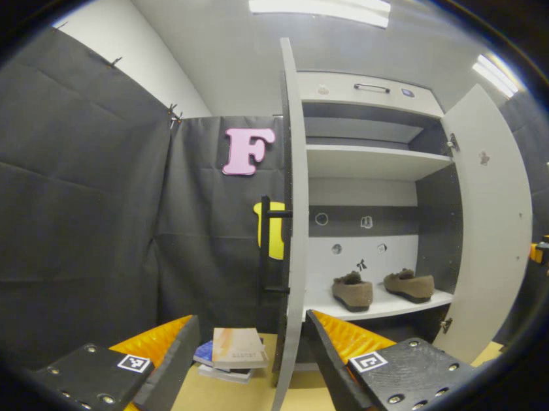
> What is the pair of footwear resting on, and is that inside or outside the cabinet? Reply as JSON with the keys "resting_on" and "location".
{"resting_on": "shelf", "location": "inside the cabinet"}
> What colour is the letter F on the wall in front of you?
Pink
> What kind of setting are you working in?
You are in an indoor space lined with dark fabric, facing an open cabinet under ceiling lights.
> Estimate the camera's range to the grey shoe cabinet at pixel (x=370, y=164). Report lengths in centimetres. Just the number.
59.6
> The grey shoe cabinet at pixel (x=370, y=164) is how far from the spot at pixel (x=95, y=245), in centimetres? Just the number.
110.0
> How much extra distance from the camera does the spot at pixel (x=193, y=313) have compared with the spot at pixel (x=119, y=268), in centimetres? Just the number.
22.6
